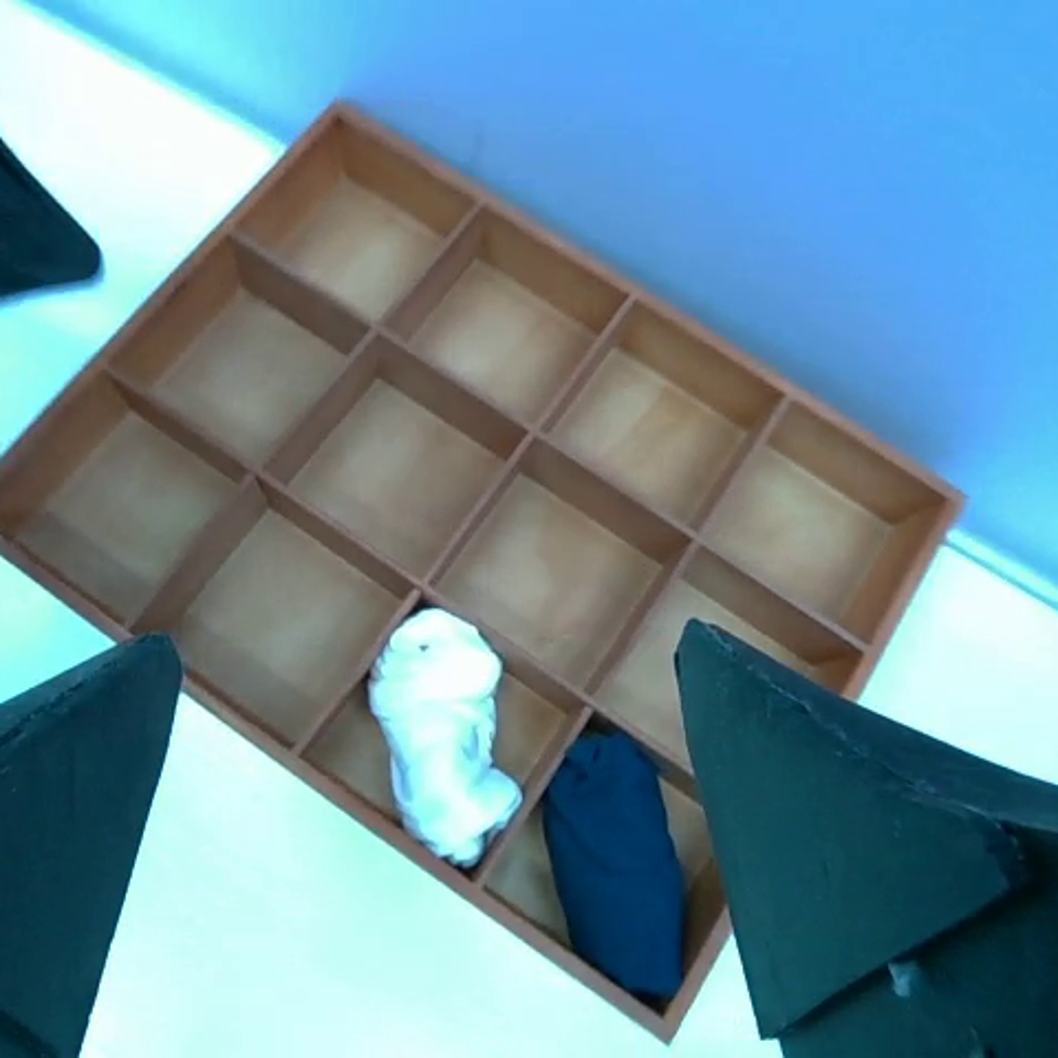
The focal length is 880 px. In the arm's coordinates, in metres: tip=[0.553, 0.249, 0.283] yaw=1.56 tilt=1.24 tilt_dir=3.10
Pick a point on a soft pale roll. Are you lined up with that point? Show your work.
Soft pale roll: pixel (441, 739)
Spot straight below the gripper: (408, 771)
Error right in the picture ≈ 0.013 m
Error up in the picture ≈ 0.012 m
Picture right, in the arm's axes = (cos(yaw), sin(yaw)) = (cos(1.56), sin(1.56)) = (0.011, 1.000)
Picture up, in the arm's axes = (-sin(yaw), cos(yaw)) = (-1.000, 0.011)
Move = error right × picture right + error up × picture up = 0.013 × (0.011, 1.000) + 0.012 × (-1.000, 0.011) = (-0.012, 0.013) m
Target = tip + move = (0.553, 0.249) + (-0.012, 0.013) = (0.541, 0.262) m
Distance to move = √((-0.012)² + 0.013²) = 0.018 m
Lined up (within 0.02 m)? 0.018 < 0.02, so yes
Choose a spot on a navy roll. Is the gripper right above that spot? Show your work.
Navy roll: pixel (618, 862)
Spot straight below the gripper: (408, 771)
Error right in the picture ≈ 0.079 m
Error up in the picture ≈ -0.034 m
Picture right, in the arm's axes = (cos(yaw), sin(yaw)) = (cos(1.56), sin(1.56)) = (0.011, 1.000)
Picture up, in the arm's axes = (-sin(yaw), cos(yaw)) = (-1.000, 0.011)
Move = error right × picture right + error up × picture up = 0.079 × (0.011, 1.000) + (-0.034) × (-1.000, 0.011) = (0.035, 0.079) m
Target = tip + move = (0.553, 0.249) + (0.035, 0.079) = (0.588, 0.328) m
Distance to move = √(0.035² + 0.079²) = 0.086 m
Lined up (within 0.02 m)? 0.086 ≥ 0.02, so no
